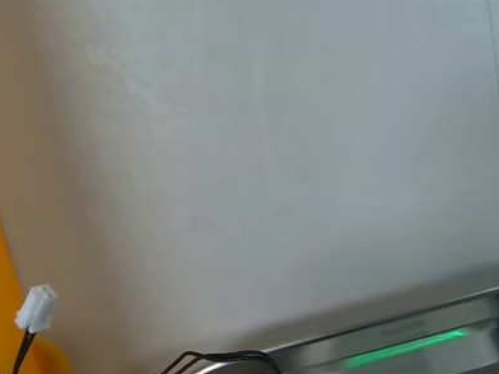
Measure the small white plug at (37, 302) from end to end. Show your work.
True size ≈ 1.8 cm
Edges: (29, 330), (44, 284)
Size in the image = √((44 − 29)² + (330 − 284)²) = 48 px
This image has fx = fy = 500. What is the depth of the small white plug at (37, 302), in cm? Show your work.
Distance from the camera = focal length × true size / size in the image = 500 × 1.8 / 48 = 18.8 cm
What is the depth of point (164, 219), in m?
0.206
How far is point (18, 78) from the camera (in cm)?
19.2
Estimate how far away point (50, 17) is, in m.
0.188
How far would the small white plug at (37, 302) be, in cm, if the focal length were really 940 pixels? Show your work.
Distance from the camera = focal length × true size / size in the image = 940 × 1.8 / 48 = 35.2 cm
